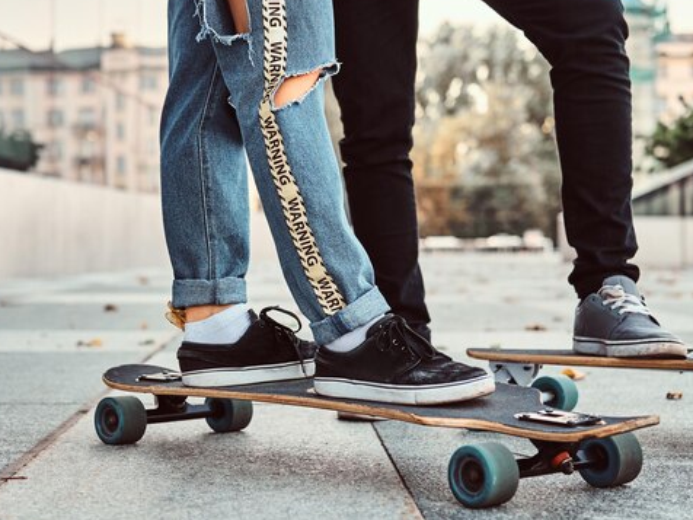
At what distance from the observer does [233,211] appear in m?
2.42

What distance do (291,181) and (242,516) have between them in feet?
2.06

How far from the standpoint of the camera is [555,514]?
182 cm

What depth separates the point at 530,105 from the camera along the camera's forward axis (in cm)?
4462

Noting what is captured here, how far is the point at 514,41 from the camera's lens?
45009 mm

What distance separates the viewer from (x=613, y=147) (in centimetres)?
271

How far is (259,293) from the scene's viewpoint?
384 inches

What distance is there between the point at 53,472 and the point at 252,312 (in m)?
0.53

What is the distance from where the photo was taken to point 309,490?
6.58ft

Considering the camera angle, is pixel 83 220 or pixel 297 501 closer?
pixel 297 501

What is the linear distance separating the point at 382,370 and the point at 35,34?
12.5 m

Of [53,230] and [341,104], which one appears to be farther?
[53,230]

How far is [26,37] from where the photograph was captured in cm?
1323

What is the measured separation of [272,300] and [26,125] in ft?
17.9

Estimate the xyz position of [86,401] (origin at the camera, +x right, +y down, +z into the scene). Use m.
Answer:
(-0.72, 0.39, 3.17)

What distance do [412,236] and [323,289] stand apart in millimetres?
739

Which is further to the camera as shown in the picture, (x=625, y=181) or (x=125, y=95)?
(x=125, y=95)

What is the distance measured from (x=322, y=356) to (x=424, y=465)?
31 cm

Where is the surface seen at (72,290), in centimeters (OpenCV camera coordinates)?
(-247, 28, 1022)

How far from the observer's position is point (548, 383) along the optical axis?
276cm

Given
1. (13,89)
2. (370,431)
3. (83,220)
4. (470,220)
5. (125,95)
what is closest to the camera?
(370,431)

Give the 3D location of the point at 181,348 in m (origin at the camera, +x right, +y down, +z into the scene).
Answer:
(-0.35, 0.19, 2.40)

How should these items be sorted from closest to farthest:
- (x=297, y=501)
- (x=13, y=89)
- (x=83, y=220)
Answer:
(x=297, y=501)
(x=13, y=89)
(x=83, y=220)
